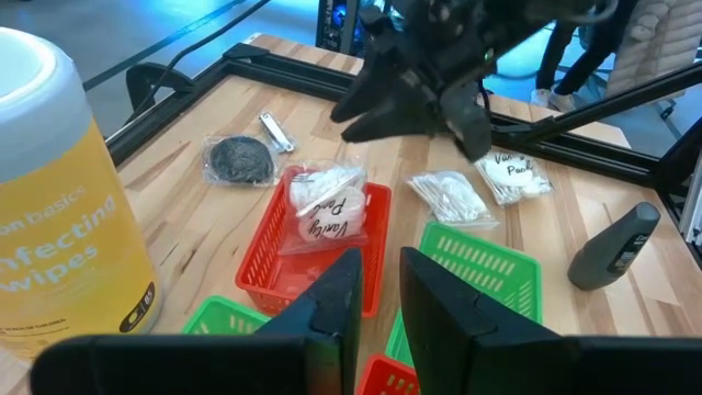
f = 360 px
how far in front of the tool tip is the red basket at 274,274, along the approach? ~0.203 meters.
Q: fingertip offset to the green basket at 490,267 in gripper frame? Right: 0.126 meters, then down: 0.127 meters, then forward: 0.213 meters.
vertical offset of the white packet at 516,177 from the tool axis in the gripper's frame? Down: 0.076 meters.
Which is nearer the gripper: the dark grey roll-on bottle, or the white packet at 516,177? The dark grey roll-on bottle.
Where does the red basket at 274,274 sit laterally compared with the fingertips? Left: 0.087 meters.
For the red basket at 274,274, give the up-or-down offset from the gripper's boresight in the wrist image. Down: 0.130 meters.
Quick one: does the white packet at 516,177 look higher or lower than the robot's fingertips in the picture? Higher.
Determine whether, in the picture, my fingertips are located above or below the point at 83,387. Above.
